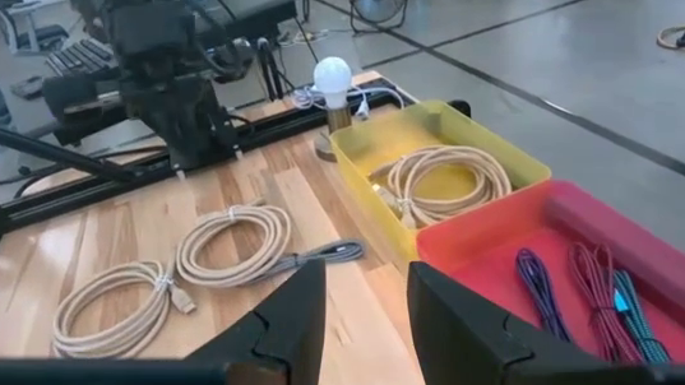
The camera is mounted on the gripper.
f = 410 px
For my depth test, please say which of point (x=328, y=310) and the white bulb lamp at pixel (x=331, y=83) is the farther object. the white bulb lamp at pixel (x=331, y=83)
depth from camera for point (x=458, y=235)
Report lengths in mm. Around 442 mm.
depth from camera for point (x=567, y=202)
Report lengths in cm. Maybe 45.1 cm.
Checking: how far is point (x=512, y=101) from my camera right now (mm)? Approximately 2500 mm.
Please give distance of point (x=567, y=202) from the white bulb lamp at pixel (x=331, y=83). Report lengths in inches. It's about 14.1 in.
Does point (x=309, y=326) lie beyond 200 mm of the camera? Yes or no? no
